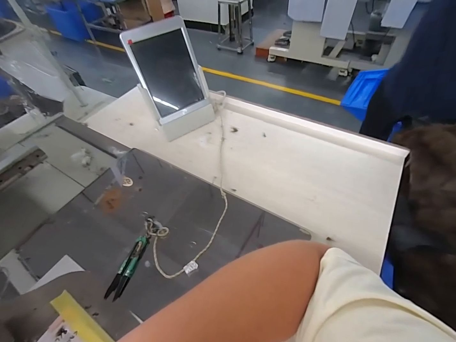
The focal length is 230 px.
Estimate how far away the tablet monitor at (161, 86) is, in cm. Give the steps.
Endpoints: (147, 23), (189, 132)
True size ≈ 28.4 cm
Size in pixels = √((189 - 147)² + (132 - 23)²) = 117 px
Distance from the camera = focal length · true size / size in pixels = 230 · 28.4 / 117 = 55.8 cm
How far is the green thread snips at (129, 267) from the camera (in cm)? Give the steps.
Endpoints: (149, 236), (112, 301)
True size ≈ 12.6 cm
Size in pixels = √((149 - 112)² + (301 - 236)²) = 75 px
Distance from the camera = focal length · true size / size in pixels = 230 · 12.6 / 75 = 38.6 cm
